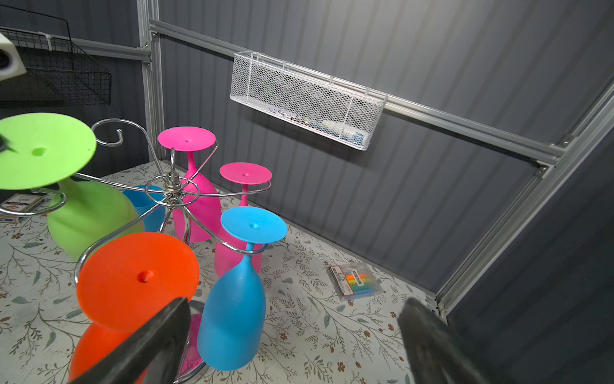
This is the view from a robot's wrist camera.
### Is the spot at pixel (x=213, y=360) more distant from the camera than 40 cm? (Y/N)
N.

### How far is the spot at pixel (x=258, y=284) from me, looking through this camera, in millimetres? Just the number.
268

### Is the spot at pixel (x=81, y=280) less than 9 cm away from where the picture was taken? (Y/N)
N.

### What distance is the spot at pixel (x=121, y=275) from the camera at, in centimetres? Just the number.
15.9

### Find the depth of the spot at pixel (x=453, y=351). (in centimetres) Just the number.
6.8

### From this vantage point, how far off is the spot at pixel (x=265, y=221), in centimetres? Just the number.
25.7

